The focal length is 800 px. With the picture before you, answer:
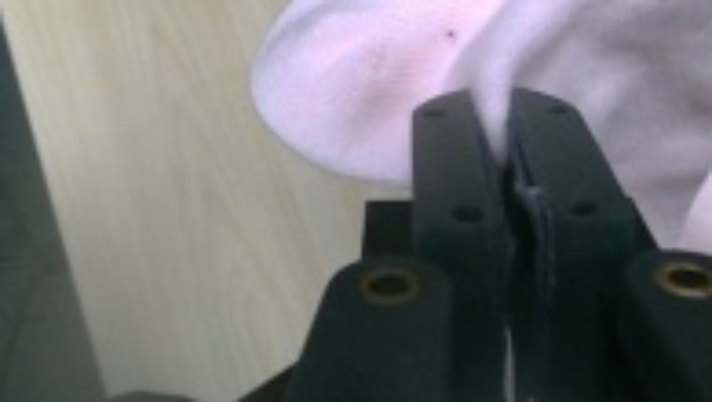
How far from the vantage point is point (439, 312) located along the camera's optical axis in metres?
0.068

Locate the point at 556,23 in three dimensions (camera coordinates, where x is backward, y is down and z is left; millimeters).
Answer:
(-123, -28, -32)

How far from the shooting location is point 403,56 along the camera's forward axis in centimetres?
13.3

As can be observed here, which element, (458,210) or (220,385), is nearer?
(458,210)

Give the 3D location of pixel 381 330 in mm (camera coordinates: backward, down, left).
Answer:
(-66, 10, -2)

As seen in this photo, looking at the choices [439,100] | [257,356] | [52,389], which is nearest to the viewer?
[439,100]

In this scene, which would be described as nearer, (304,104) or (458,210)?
(458,210)

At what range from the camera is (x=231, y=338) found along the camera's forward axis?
13.98 inches

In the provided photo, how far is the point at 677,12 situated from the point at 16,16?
0.348m

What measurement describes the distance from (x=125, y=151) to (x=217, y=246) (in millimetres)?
63

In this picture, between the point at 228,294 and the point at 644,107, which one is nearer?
the point at 644,107

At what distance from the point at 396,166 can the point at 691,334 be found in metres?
0.084

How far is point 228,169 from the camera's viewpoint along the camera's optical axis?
1.190 ft

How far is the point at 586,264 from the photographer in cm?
7.8

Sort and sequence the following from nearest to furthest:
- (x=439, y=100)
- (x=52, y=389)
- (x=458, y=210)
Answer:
(x=458, y=210) < (x=439, y=100) < (x=52, y=389)

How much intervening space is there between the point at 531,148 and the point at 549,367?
0.082 ft

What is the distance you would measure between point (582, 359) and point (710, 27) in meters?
0.082

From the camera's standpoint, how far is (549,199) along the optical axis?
0.267ft

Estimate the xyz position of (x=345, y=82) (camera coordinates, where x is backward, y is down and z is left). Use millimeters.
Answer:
(-138, -21, 2)

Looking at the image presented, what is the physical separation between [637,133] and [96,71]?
11.68 inches

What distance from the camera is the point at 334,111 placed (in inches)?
5.59

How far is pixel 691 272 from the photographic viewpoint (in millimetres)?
71

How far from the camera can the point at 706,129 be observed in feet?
0.509
